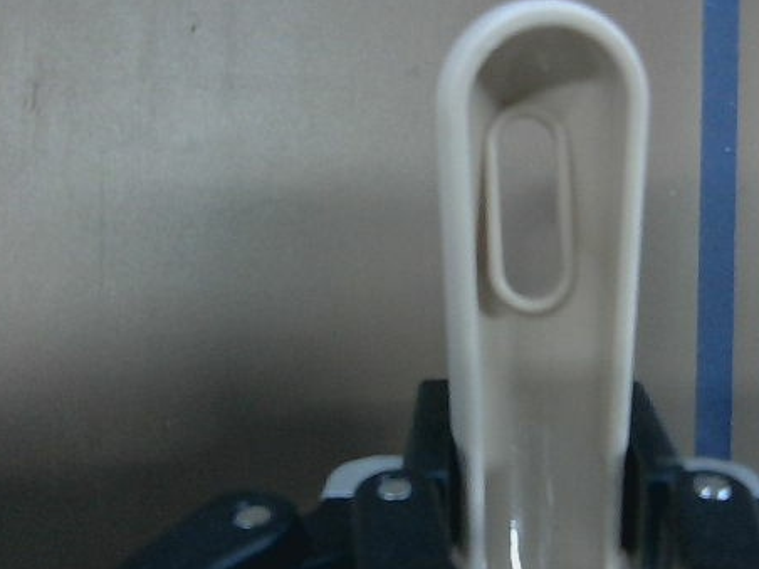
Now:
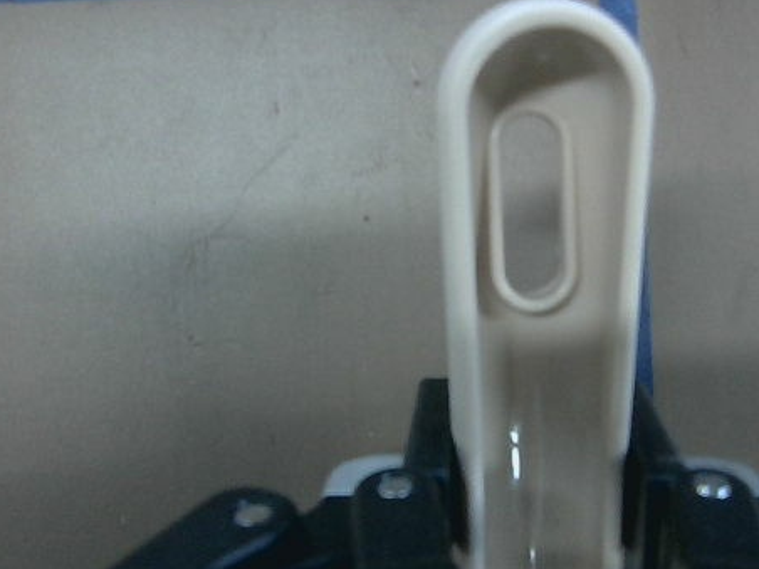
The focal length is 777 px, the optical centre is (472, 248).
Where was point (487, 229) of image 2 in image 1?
moved
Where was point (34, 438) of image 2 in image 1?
out of view
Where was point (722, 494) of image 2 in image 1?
on the gripper
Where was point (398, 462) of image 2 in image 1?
on the gripper
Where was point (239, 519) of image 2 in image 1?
on the gripper
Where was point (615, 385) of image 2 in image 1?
moved
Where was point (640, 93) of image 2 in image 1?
moved
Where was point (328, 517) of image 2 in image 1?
on the gripper
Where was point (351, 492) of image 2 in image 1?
on the gripper
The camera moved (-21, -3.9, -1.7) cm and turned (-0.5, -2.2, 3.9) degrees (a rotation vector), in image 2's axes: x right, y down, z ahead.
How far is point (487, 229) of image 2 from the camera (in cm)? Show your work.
Same point in image 1: it moved, so can't triangulate
Depth by eye ≈ 14.9 cm
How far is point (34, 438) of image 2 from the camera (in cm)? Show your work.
Same point in image 1: out of view, so can't triangulate
Depth by eye ≈ 22.1 cm
